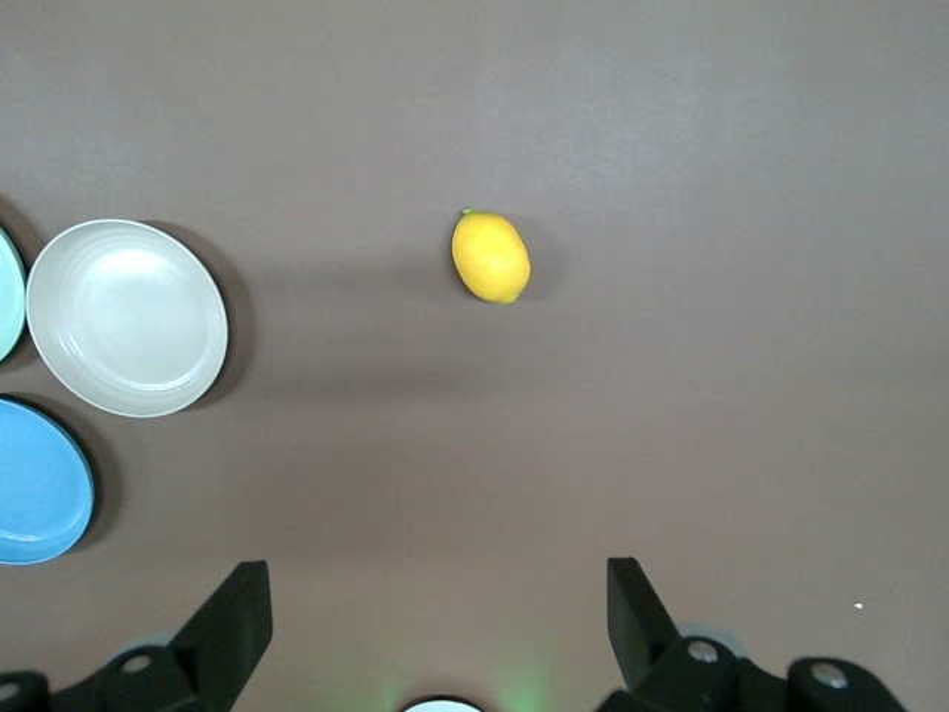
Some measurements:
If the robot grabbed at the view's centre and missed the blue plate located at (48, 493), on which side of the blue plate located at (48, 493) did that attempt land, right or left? right
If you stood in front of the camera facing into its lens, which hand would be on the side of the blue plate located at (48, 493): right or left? right
